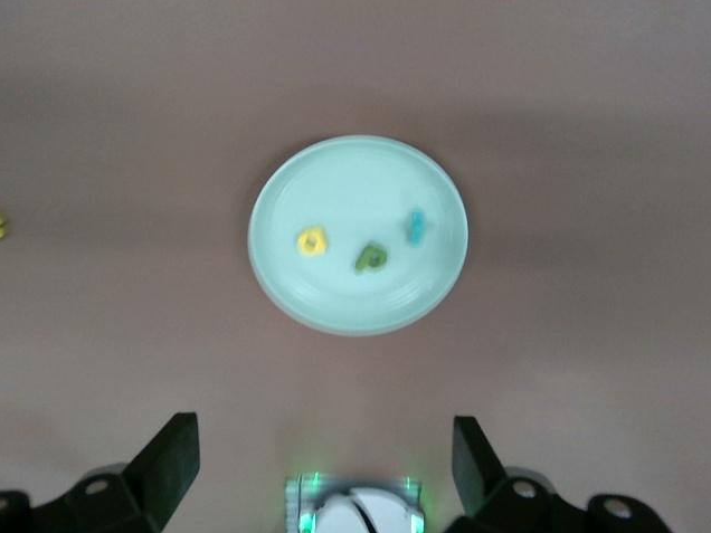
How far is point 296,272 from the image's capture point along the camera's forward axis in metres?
0.433

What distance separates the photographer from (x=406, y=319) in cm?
44.3

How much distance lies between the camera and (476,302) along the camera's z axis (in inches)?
17.94

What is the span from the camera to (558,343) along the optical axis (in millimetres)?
482

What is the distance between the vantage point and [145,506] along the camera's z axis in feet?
0.372

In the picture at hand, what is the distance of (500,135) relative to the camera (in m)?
0.369

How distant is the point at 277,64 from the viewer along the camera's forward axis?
34.3 centimetres

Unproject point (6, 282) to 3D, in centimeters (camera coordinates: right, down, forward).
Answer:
(-36.3, 1.6, 44.8)

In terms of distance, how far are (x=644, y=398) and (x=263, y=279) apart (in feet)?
1.573

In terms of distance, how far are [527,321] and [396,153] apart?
240mm

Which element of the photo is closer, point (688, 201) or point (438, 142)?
point (438, 142)

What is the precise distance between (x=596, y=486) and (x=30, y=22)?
819 millimetres

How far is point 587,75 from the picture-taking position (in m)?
0.345

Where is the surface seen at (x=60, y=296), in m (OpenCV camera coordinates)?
(-0.312, 0.032, 0.457)

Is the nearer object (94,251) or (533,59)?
(533,59)

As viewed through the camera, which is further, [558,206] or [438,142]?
[558,206]

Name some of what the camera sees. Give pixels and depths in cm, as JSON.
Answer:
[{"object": "green plate", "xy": [334, 177], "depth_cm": 38.4}]

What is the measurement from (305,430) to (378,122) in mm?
394
